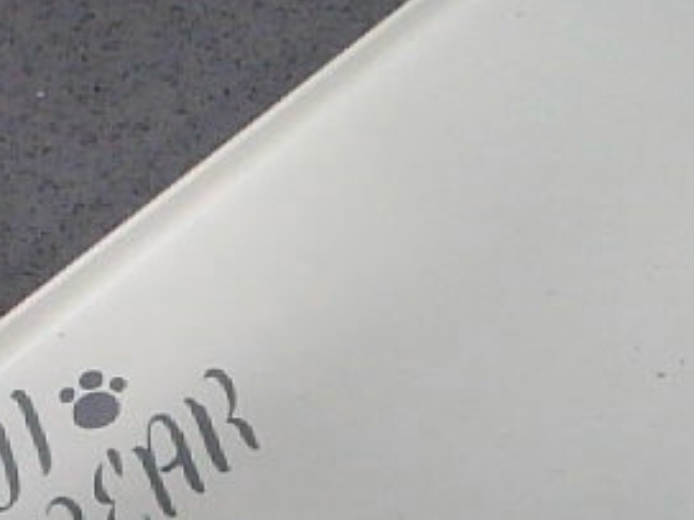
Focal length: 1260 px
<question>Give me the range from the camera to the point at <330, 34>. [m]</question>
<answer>0.452</answer>
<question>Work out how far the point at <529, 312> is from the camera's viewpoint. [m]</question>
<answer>0.403</answer>
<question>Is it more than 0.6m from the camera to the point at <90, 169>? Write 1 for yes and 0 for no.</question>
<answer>0</answer>
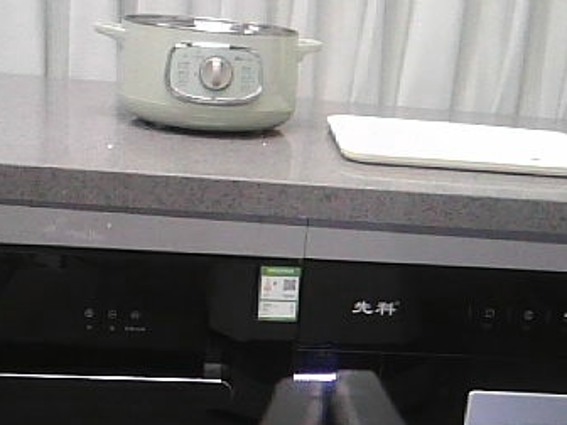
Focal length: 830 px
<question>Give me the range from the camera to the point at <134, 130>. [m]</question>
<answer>1.080</answer>
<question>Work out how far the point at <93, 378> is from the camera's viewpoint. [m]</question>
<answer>0.926</answer>
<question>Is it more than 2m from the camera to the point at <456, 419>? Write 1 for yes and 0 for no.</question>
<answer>0</answer>
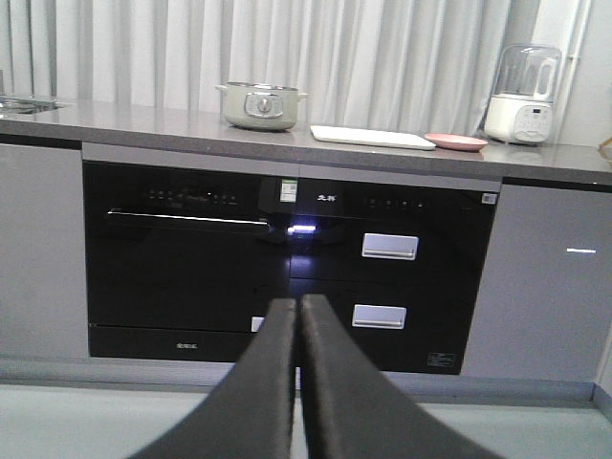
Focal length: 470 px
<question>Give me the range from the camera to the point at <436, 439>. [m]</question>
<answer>0.061</answer>
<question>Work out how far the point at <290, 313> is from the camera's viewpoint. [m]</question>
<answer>0.105</answer>
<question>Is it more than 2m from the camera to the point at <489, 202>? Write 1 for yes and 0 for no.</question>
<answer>0</answer>
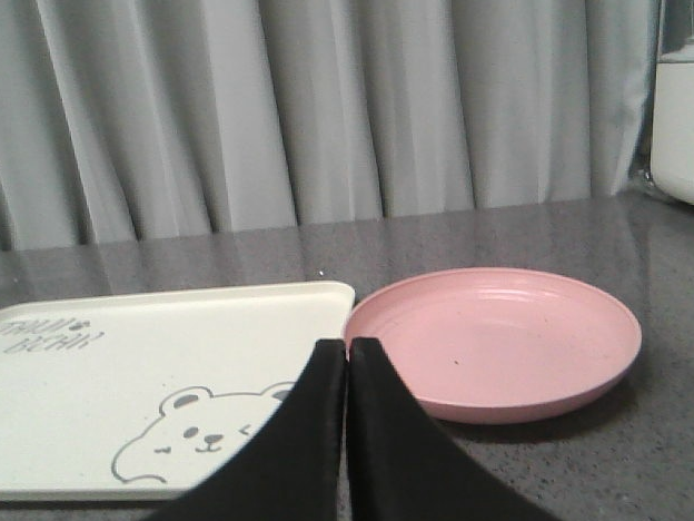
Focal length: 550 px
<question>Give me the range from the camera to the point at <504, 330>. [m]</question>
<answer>0.420</answer>
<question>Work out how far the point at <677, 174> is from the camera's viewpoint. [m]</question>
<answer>0.621</answer>
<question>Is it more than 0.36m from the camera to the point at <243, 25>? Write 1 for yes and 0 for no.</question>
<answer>1</answer>
